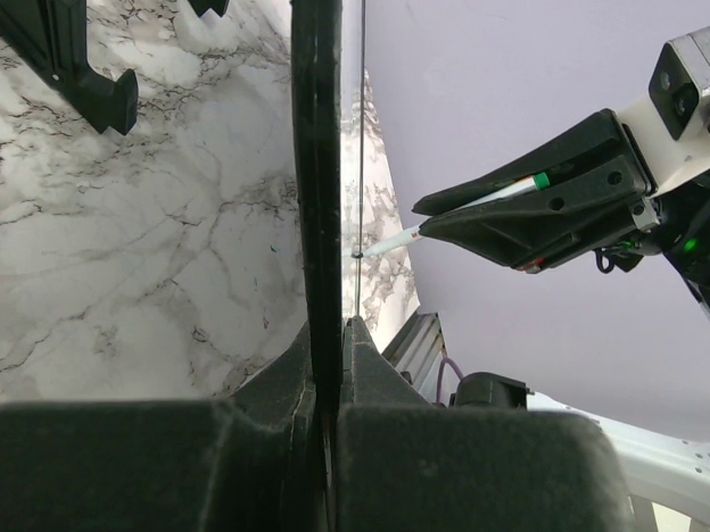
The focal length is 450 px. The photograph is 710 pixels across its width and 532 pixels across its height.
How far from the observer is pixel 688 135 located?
0.237 m

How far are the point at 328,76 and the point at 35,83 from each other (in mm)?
200

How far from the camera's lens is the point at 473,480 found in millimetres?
30

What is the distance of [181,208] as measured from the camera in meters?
0.270

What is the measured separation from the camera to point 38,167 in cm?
19.4

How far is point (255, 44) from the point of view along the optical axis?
1.246 ft

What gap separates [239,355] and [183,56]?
7.94 inches

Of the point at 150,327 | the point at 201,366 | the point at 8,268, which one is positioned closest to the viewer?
the point at 8,268

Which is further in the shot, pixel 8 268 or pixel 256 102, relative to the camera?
pixel 256 102

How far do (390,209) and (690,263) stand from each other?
1.309 ft

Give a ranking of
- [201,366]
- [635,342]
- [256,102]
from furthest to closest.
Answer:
[635,342]
[256,102]
[201,366]

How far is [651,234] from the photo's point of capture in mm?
308

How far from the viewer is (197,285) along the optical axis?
27.1 centimetres

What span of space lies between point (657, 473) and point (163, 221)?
0.433 m

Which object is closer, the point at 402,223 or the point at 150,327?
the point at 150,327

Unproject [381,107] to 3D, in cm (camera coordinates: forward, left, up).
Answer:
(72.2, -4.3, 25.7)

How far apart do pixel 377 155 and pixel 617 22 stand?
363 mm

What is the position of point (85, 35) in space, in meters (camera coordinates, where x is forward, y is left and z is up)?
(0.197, 0.120, 0.102)

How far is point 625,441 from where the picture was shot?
0.393 metres

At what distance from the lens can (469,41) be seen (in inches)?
25.88

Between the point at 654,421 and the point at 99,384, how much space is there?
0.794 metres

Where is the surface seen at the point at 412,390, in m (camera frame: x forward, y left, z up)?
(0.086, -0.011, -0.024)
